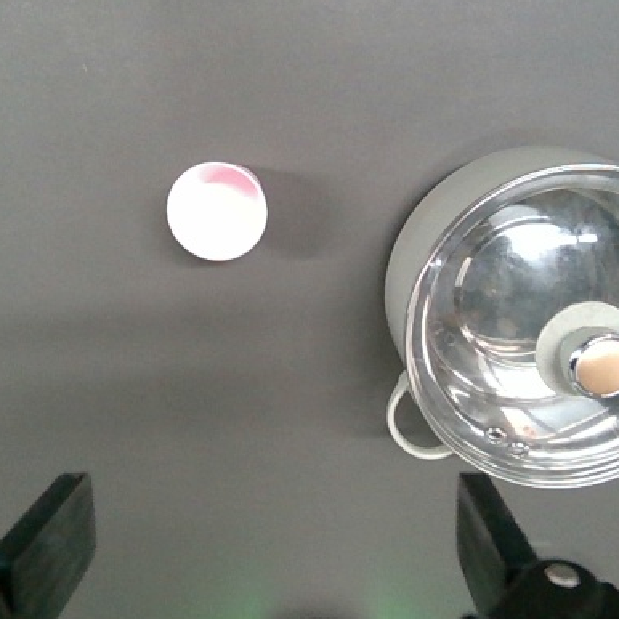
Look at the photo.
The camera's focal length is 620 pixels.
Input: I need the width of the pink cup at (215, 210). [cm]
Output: 7.8 cm
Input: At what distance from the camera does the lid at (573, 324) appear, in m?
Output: 0.404 m
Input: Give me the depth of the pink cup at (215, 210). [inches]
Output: 18.9 in
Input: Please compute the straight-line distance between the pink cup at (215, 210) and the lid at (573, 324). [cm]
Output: 26.9 cm
